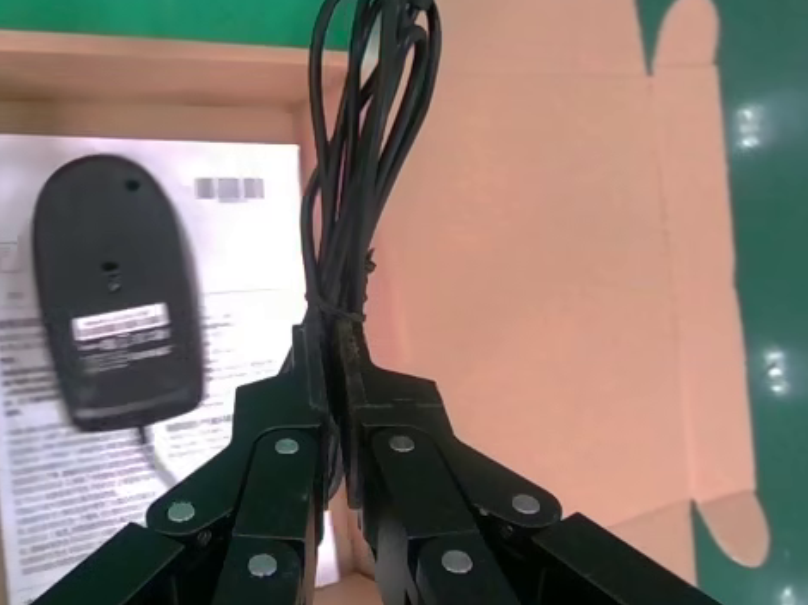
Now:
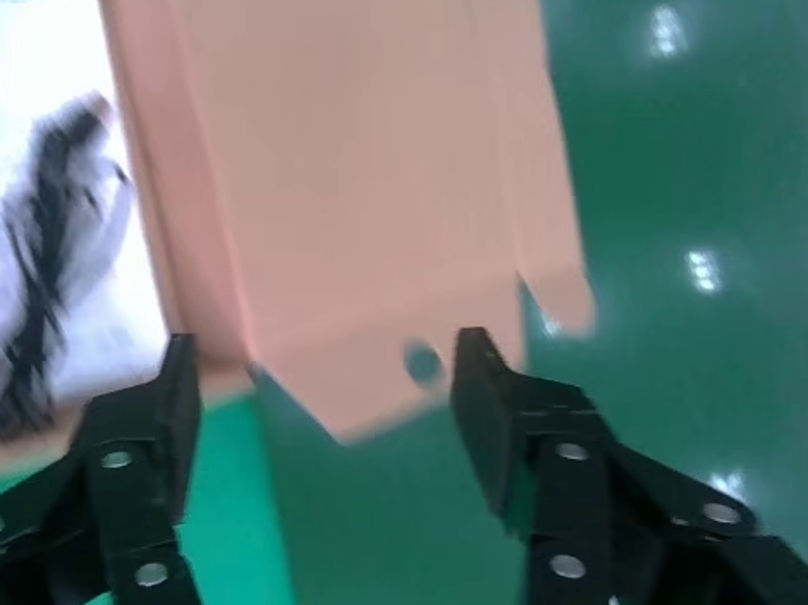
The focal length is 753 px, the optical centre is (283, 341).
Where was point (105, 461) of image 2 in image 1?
on the gripper
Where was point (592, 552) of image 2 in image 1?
on the gripper
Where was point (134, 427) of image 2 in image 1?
on the gripper
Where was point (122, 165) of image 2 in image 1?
hidden
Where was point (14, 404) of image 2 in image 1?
out of view
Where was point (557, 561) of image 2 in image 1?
on the gripper
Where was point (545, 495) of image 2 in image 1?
on the gripper
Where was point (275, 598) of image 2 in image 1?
out of view
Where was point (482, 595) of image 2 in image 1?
out of view
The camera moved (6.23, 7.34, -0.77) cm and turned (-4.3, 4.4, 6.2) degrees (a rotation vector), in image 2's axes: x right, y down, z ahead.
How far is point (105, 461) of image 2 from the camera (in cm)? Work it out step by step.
Same point in image 1: it moves with the camera, so can't triangulate
Estimated depth ≈ 11.5 cm
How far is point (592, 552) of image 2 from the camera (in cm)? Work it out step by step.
Same point in image 1: it moves with the camera, so can't triangulate
Estimated depth ≈ 9.4 cm
